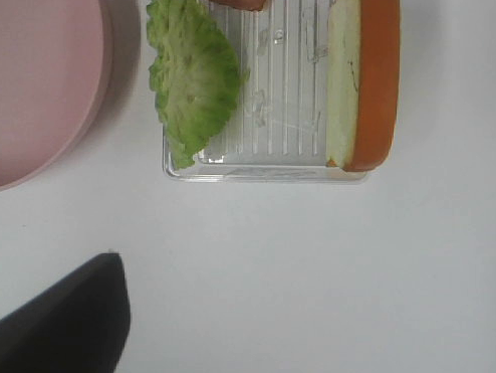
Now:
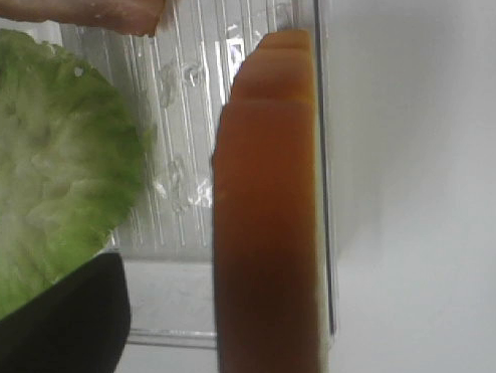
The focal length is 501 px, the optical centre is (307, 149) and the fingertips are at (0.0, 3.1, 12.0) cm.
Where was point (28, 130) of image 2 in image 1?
[183, 52]
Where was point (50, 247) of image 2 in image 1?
[181, 131]
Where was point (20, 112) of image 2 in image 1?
[182, 39]
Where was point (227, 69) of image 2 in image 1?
[300, 35]
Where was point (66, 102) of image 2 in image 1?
[202, 44]
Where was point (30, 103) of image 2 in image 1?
[186, 37]
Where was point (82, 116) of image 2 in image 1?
[208, 56]
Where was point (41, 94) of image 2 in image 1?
[191, 35]
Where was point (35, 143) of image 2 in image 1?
[185, 62]
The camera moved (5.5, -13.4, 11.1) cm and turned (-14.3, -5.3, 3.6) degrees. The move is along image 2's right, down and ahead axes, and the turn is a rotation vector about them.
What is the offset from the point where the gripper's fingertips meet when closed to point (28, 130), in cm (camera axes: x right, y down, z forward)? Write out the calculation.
Same point in image 1: (183, 52)
Lens distortion: small
Corrected for the turn = (183, 52) rotated by (14.3, 5.3, -3.6) degrees = (213, -77)
Disparity in y = -77 − 130 = -207 px
Pixels from centre = -77 − 149 = -226 px
Depth = (focal length × move down − pixels from centre × move ahead) / disparity = (501 × (-13.4) − (-226) × 11.1) / (-207) = (-6713.4 − (-2508.6)) / (-207) = -4204.8 / (-207) = 20.3 cm
Right of the camera = (x − centre x) × depth / focal length = (28 − 307) × 20.3 / 501 = -11.3 cm
Down from the camera = (y − centre y) × depth / focal length = (130 − 149) × 20.3 / 501 = -0.8 cm
Offset = (right, down, depth) − fingertips = (-11.3, -0.8, 20.3) − (0.0, 3.1, 12.0) = (-11.3, -3.9, 8.3) cm
Between the fingers? no
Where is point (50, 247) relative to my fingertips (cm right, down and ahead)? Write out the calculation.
Same point in image 1: (181, 131)
Lens distortion: small
Corrected for the turn = (181, 131) rotated by (14.3, 5.3, -3.6) degrees = (221, 10)
Disparity in y = 10 − 247 = -237 px
Pixels from centre = 10 − 149 = -139 px
Depth = (focal length × move down − pixels from centre × move ahead) / disparity = (501 × (-13.4) − (-139) × 11.1) / (-237) = (-6713.4 − (-1542.9)) / (-237) = -5170.5 / (-237) = 21.8 cm
Right of the camera ≈ -11.0 cm
Down from the camera ≈ 4.2 cm
Offset = (right, down, depth) − fingertips = (-11.0, 4.2, 21.8) − (0.0, 3.1, 12.0) = (-11.0, 1.1, 9.8) cm
Between the fingers? no
